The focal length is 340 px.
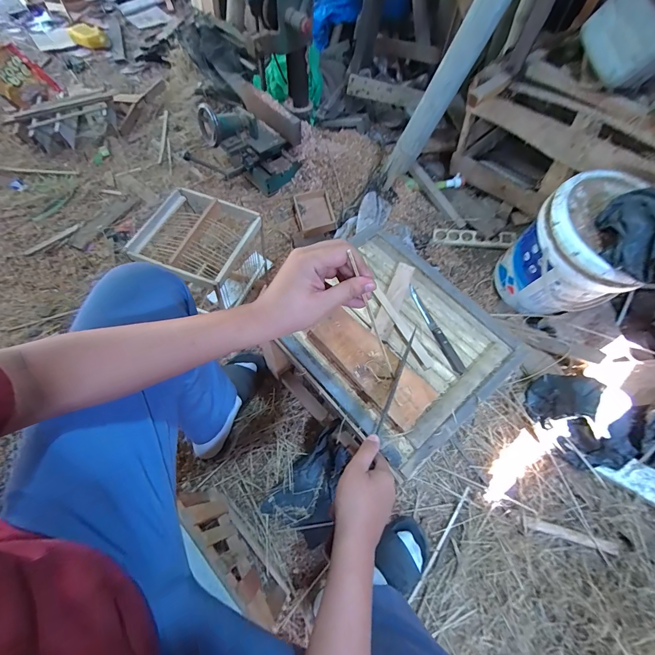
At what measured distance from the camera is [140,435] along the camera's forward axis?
1.446 feet

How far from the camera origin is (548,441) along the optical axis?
885 millimetres

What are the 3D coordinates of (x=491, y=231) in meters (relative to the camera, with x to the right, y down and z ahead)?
(0.563, -0.329, 1.170)

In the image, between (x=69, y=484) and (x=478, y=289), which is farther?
(x=478, y=289)

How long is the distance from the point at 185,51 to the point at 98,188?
2.892ft

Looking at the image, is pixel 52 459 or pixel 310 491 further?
pixel 310 491

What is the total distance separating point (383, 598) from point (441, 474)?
330 mm

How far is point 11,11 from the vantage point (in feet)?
5.884

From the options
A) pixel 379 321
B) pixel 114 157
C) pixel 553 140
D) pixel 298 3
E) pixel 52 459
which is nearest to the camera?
pixel 52 459

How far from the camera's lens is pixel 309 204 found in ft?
3.844

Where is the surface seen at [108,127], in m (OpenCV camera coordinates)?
(-0.872, -0.797, 1.364)

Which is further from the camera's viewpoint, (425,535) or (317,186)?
(317,186)

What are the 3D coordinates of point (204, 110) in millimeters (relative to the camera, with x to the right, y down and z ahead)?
(-360, -635, 999)

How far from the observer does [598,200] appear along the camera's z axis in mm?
849

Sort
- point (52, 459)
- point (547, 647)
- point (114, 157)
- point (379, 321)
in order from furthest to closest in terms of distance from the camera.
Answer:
point (114, 157) > point (547, 647) > point (379, 321) > point (52, 459)

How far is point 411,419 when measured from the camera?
544mm

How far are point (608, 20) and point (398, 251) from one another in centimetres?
75.7

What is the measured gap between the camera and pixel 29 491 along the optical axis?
0.400 meters

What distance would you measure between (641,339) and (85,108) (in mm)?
2097

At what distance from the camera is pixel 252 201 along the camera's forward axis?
1164 millimetres

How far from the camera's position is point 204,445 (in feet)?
2.506

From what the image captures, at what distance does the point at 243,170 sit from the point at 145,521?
1.083 m

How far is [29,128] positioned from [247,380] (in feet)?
4.311
